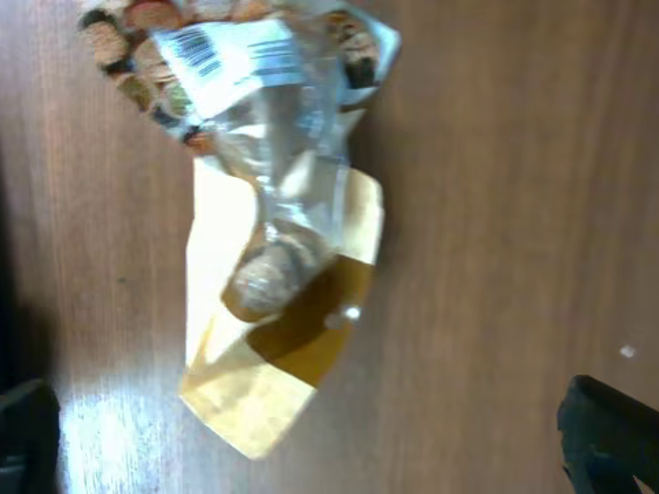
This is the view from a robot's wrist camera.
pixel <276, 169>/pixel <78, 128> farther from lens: pixel <78, 128>
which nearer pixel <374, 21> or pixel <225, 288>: pixel <225, 288>
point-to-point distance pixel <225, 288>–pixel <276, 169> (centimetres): 5.4
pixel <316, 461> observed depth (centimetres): 27.6
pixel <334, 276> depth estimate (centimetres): 22.6
